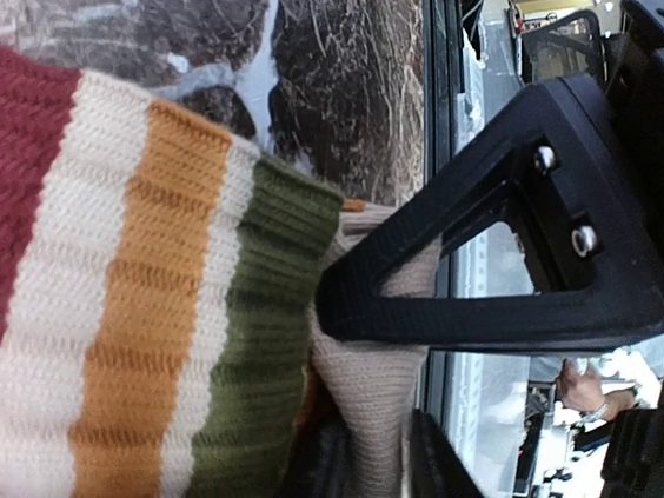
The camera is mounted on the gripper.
Q: Based on the wrist camera image, which vertical direction must the end effector shift to point directly at the cream sock fabric located at (x=370, y=377)?
=> Up
